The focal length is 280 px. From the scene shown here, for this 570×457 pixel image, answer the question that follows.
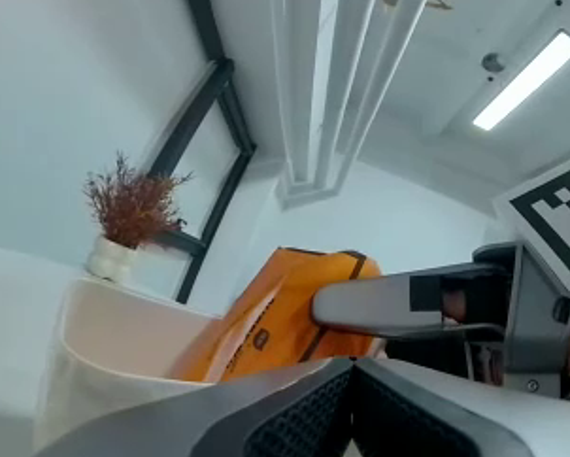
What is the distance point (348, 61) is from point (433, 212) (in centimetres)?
235.7

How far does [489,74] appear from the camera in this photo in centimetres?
208.3

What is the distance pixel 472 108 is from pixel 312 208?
2.180 m

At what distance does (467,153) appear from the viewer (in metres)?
3.206

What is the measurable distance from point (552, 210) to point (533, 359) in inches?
2.84

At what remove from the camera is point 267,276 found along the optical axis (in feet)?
0.629

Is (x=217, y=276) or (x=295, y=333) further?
(x=217, y=276)

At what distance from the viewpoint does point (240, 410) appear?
0.236 ft

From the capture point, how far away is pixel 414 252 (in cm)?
294.9

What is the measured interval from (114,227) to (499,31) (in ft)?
9.506

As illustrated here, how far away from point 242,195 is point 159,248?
2.518ft

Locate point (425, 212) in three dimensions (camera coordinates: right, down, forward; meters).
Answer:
(1.627, -0.181, 3.049)

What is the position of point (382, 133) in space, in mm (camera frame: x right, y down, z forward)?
(1177, -1193, 3274)

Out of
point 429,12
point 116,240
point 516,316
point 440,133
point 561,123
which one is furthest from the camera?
point 440,133

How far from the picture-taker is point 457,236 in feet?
9.760

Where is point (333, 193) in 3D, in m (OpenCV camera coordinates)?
(0.525, -0.388, 3.110)

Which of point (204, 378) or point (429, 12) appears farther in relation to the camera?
point (429, 12)

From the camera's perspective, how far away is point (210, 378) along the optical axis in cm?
14.8

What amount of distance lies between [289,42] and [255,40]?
11.14 inches

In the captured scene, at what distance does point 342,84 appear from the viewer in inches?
58.50

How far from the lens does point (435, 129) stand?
3.173 m

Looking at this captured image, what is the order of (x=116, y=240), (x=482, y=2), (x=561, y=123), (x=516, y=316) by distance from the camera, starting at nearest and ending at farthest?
(x=516, y=316)
(x=116, y=240)
(x=482, y=2)
(x=561, y=123)

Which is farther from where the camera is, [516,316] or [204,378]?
[204,378]
